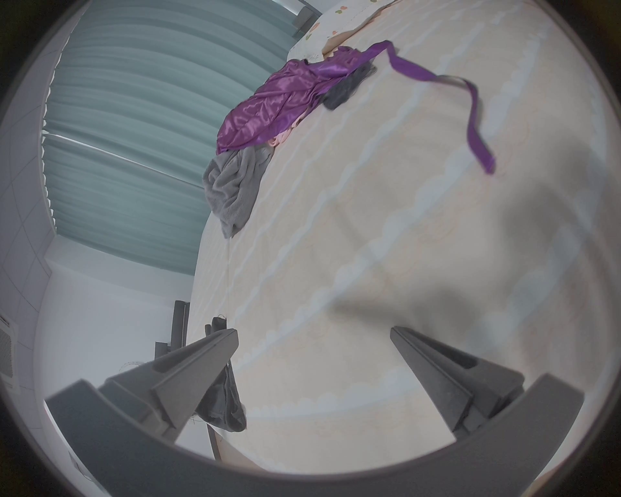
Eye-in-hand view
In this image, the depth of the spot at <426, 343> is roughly 0.060 m.
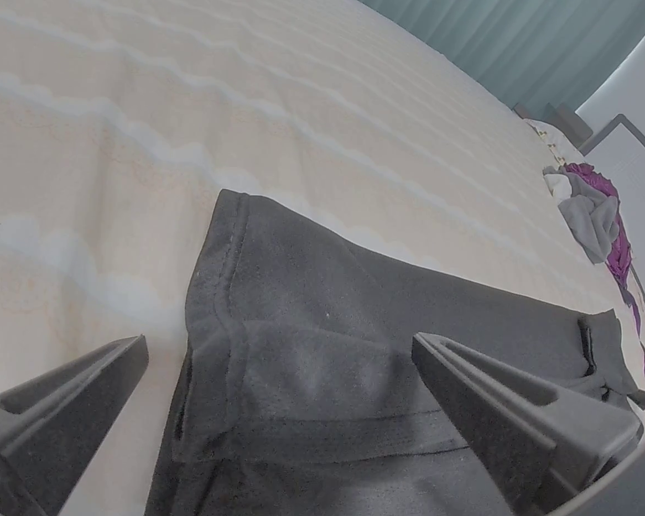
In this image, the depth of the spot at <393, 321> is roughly 0.142 m.
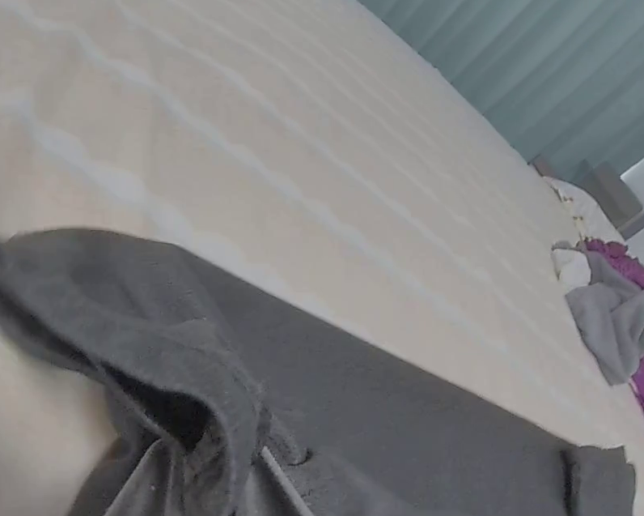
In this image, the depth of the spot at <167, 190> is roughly 0.177 m.
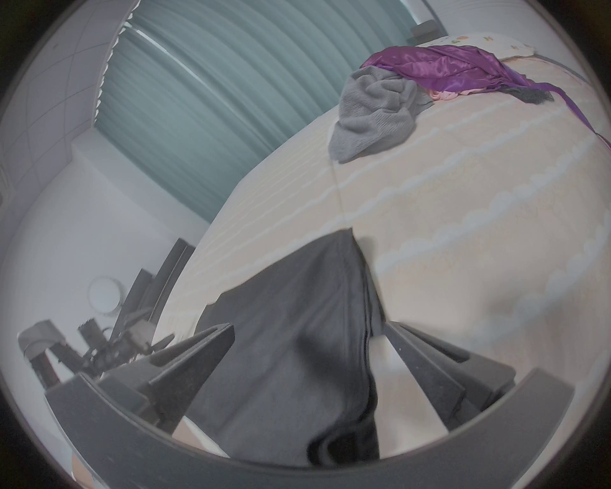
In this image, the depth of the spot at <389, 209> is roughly 0.157 m.
